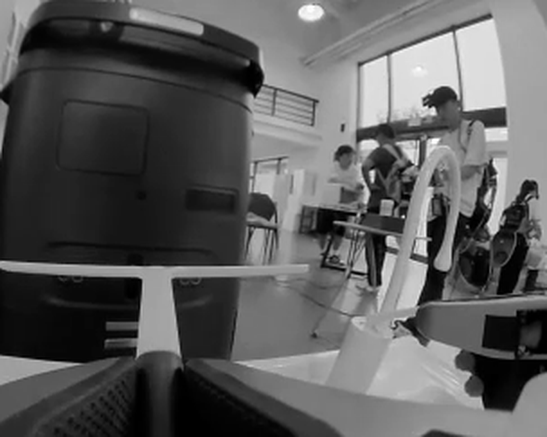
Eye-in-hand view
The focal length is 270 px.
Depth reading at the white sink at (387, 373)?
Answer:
16.7 in
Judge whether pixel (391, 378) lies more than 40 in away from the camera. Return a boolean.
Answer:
false
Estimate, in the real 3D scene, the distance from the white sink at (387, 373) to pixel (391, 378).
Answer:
0.5 in
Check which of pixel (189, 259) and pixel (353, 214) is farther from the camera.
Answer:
pixel (353, 214)
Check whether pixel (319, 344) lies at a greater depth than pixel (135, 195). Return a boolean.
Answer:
true
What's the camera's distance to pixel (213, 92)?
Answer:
19.7 in
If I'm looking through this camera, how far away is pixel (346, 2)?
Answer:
201.8 in
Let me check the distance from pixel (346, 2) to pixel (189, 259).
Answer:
263.0 in
